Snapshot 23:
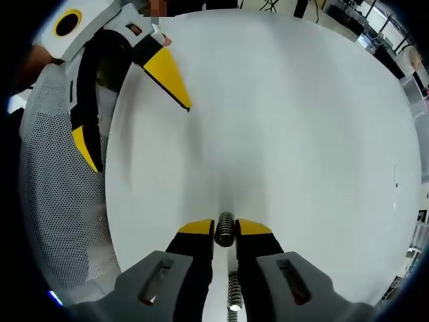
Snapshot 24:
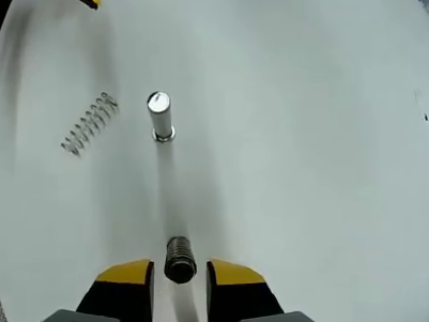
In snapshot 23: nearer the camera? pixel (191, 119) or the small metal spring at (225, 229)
the small metal spring at (225, 229)
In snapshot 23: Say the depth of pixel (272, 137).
15 cm
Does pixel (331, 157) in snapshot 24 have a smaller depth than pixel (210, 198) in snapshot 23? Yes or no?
no
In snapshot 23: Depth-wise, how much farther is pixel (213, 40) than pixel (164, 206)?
4 cm
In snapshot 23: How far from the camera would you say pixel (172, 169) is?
15 cm
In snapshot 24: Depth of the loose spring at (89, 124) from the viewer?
15 cm
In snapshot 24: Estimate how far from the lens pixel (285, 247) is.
16 cm
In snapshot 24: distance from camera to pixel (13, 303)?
11 cm
